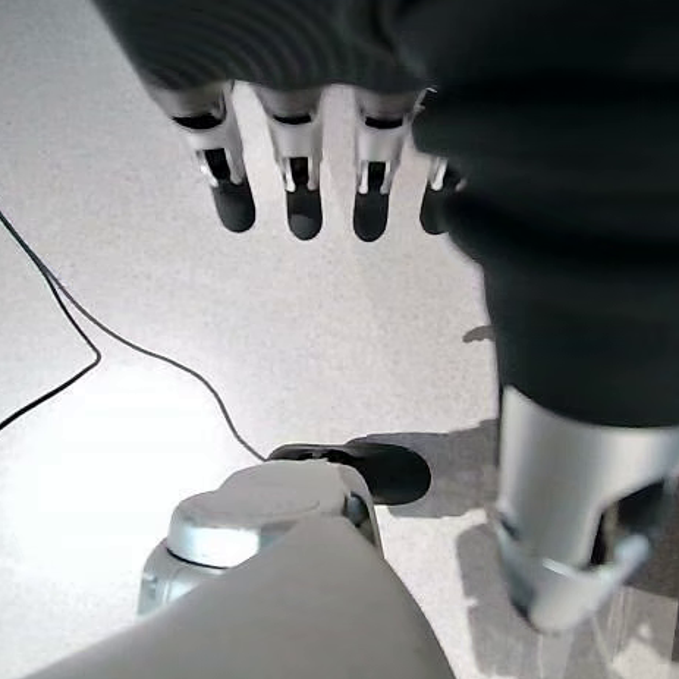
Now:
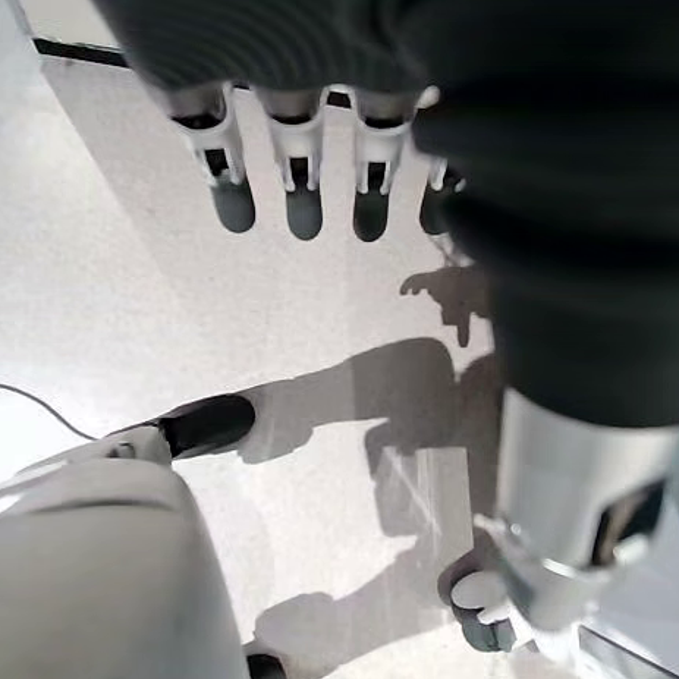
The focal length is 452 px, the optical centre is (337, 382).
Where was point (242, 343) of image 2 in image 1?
[436, 394]
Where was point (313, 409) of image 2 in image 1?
[500, 492]
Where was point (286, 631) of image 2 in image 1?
out of view
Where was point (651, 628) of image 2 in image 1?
out of view
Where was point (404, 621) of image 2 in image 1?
out of view
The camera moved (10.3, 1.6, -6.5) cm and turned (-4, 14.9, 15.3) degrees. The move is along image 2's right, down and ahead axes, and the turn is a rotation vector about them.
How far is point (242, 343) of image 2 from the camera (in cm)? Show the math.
Same point in image 1: (436, 394)
Lens distortion: small
Corrected for the turn = (436, 394) rotated by (4, -14.9, -15.3) degrees = (314, 352)
Shift in x = 314 - 242 = 72 px
Pixels from centre = 314 - 337 = -23 px
Depth = (focal length * move right - pixels from centre * move ahead) / shift = (452 * 10.3 - (-23) * (-6.5)) / 72 = (4655.6 - 149.5) / 72 = 4506.1 / 72 = 62.6 cm
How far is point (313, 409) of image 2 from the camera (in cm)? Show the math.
Same point in image 1: (500, 492)
Lens distortion: small
Corrected for the turn = (500, 492) rotated by (4, -14.9, -15.3) degrees = (393, 425)
Shift in x = 393 - 313 = 80 px
Pixels from centre = 393 - 337 = 56 px
Depth = (focal length * move right - pixels from centre * move ahead) / shift = (452 * 10.3 - 56 * (-6.5)) / 80 = (4655.6 - (-364)) / 80 = 5019.6 / 80 = 62.7 cm
